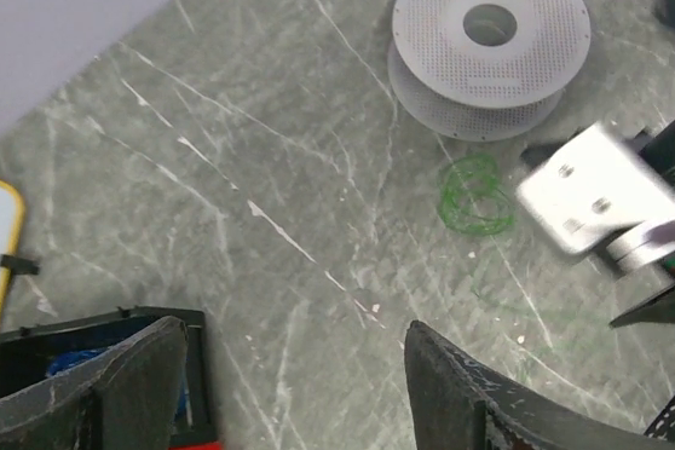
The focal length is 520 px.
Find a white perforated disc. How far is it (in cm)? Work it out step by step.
Position in the image: (506, 75)
Endpoints: (394, 40), (589, 40)
Span in pixels = 589 − 394 = 195 px
Physical span ≈ 19.5 cm
Distance = focal length × physical span / span in pixels = 520 × 19.5 / 195 = 52.0 cm
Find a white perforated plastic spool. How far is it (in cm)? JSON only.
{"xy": [467, 123], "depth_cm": 57.3}
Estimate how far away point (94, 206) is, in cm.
56.8
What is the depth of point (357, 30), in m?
0.617
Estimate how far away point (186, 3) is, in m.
0.642
